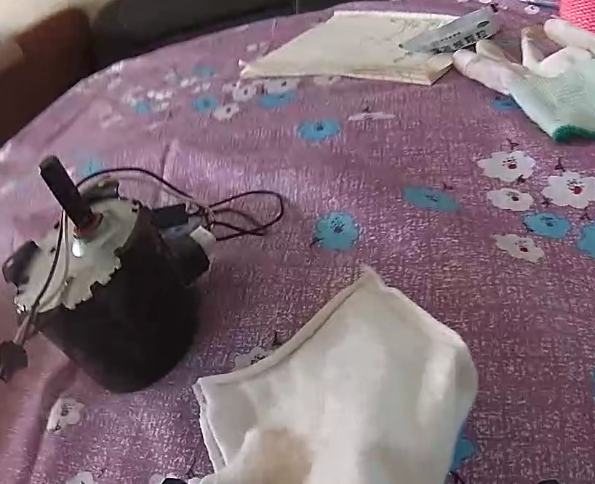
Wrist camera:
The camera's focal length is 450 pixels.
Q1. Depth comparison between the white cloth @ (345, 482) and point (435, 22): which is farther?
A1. point (435, 22)

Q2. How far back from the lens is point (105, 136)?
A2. 39.4cm

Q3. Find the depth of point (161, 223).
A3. 21.4cm

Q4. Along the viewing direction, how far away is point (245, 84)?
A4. 38.3cm

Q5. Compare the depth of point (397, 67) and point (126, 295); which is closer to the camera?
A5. point (126, 295)

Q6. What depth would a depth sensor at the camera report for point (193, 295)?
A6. 18.6cm

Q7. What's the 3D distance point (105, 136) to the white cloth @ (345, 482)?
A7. 39.7cm

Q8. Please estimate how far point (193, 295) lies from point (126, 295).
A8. 4.8cm

